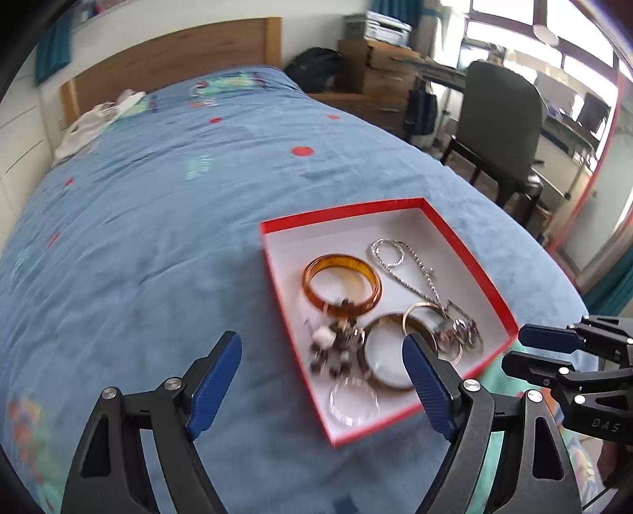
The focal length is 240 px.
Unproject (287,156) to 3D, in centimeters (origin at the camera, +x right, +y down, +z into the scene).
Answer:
(-6.3, -21.1, 41.7)

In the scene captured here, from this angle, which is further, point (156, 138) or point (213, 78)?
point (213, 78)

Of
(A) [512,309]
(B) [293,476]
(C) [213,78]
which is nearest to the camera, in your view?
(B) [293,476]

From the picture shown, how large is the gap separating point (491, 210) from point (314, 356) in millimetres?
406

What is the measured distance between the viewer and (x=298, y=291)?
0.232 metres

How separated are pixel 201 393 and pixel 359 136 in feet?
1.935

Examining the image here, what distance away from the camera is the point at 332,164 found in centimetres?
39.4

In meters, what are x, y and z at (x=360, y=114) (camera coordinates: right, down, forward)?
(0.270, -1.073, 1.423)

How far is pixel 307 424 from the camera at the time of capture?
15.6cm

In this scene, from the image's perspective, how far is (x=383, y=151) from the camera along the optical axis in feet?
1.481

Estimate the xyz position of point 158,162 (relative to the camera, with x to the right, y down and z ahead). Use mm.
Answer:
(-356, -234, 406)

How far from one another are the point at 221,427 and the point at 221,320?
0.095 m

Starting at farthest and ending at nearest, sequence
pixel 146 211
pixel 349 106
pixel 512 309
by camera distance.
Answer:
pixel 349 106 > pixel 146 211 > pixel 512 309

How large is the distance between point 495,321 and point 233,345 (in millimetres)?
249

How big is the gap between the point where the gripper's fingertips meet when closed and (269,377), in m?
0.079

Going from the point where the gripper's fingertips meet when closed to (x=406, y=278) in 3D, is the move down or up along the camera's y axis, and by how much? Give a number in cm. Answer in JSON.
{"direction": "up", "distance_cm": 2.5}

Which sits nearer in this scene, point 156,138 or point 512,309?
point 512,309

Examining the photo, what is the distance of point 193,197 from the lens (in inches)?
12.58

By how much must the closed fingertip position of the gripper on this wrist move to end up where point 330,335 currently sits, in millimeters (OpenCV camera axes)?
(8, 19, 65)

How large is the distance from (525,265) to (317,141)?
457 millimetres

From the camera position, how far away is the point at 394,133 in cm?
163.2

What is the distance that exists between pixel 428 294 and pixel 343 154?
0.314 meters

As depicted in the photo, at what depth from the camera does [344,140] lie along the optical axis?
0.482 metres

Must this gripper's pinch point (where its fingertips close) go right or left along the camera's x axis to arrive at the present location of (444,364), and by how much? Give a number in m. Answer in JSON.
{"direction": "right", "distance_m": 0.051}

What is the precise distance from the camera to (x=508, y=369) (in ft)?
0.385

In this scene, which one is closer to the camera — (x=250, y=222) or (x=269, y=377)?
(x=269, y=377)

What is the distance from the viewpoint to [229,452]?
0.443 feet
